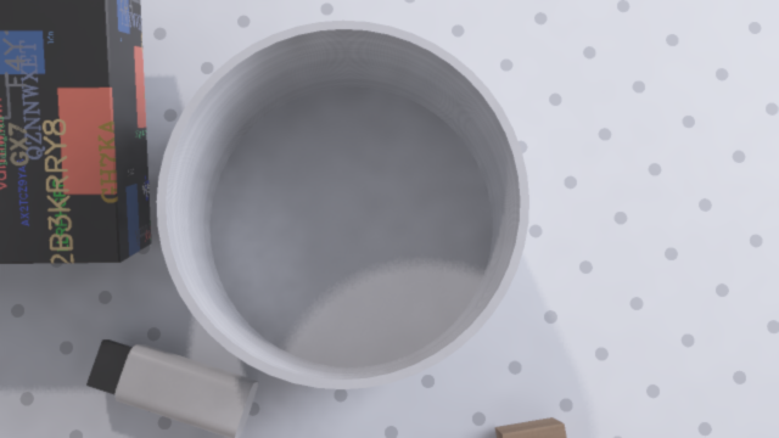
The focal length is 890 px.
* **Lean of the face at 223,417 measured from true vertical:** 89°
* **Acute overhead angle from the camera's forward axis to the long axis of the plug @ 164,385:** 74°
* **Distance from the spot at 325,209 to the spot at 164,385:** 7 centimeters
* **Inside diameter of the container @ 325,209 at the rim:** 9 centimeters
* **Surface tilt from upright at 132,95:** 0°
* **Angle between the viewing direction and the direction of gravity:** 7°
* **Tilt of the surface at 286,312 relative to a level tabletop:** 0°
